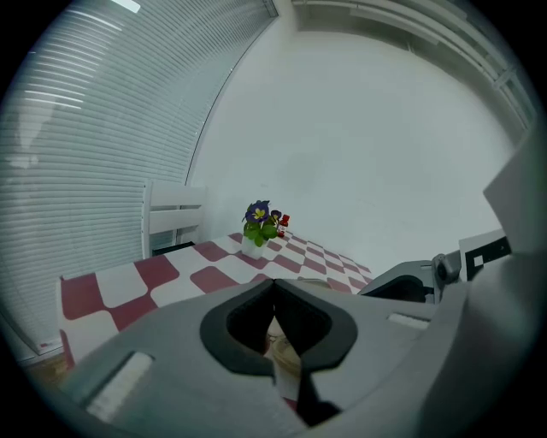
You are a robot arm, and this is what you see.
true distance pixel (190, 125) to pixel (371, 228)	105.4 cm
pixel (169, 232) to pixel (166, 245) straight line	8.8 cm
pixel (190, 125) depth from viewpoint	48.5 cm
estimated 3D distance, pixel (164, 289) to pixel (361, 208)	78.2 cm
pixel (371, 228) depth value	57.9 cm
depth at pixel (164, 289)	15.0 cm
pixel (169, 232) depth from viewpoint	61.5 cm
camera-to-pixel (166, 245) distance	61.5 cm
